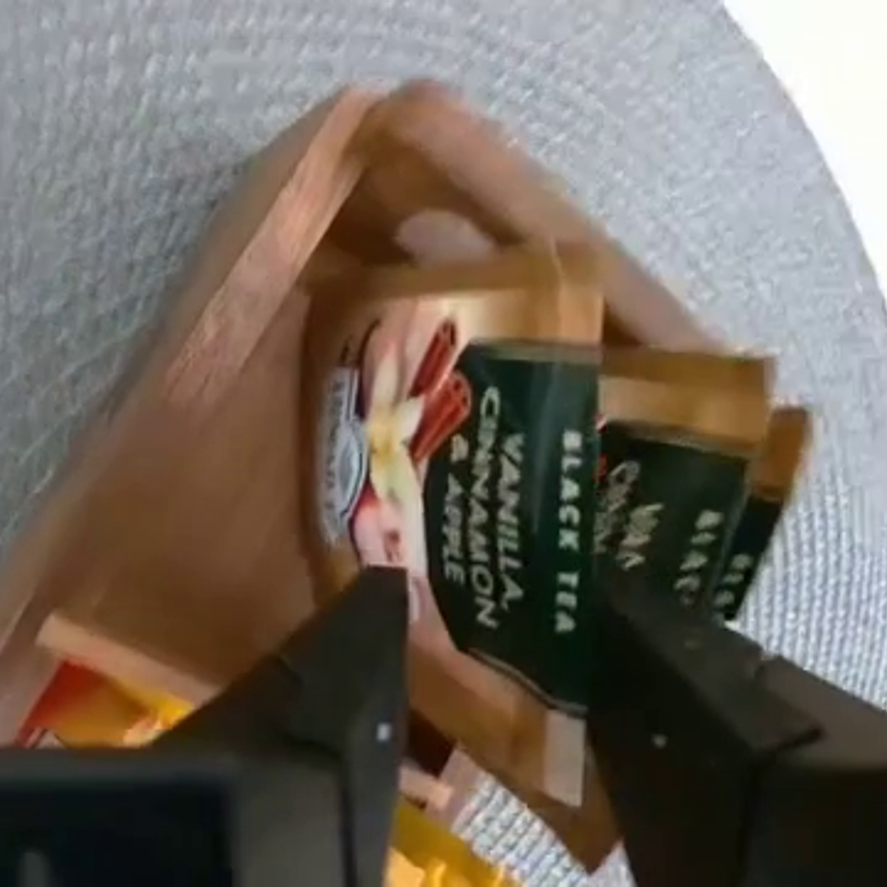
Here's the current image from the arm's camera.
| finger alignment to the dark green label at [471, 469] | Left 0.003 metres, then up 0.018 metres |
